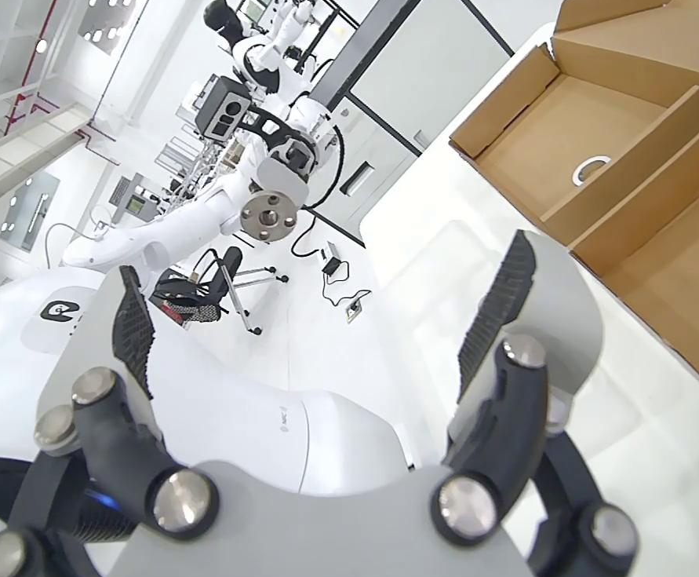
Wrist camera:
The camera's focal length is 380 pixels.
Which one is closer to the lens, the point at 254,445 or the point at 27,220, in this image?
=> the point at 254,445
I need the actual distance from the point at 86,58 to the point at 49,137, not the on-screen one. Answer in metres.
=> about 1.34 m
Tell me the distance from the viewpoint to the point at 86,58. Answer in metres.
=> about 5.08 m
